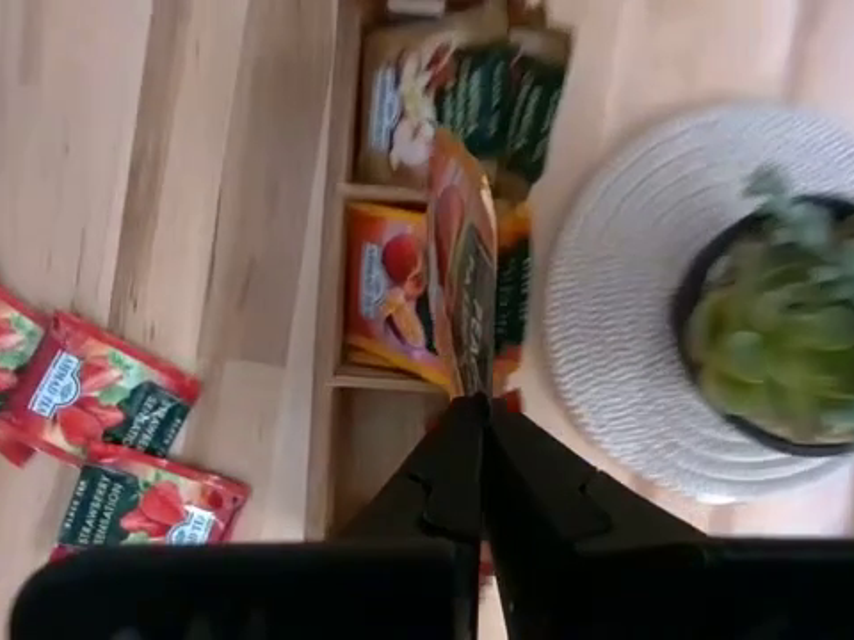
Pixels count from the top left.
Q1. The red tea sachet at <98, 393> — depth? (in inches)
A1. 10.6in.

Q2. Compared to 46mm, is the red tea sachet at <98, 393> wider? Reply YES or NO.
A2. YES.

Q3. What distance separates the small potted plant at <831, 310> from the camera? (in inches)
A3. 7.8in.

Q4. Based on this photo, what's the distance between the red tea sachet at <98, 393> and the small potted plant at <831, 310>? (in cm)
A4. 30.6cm.

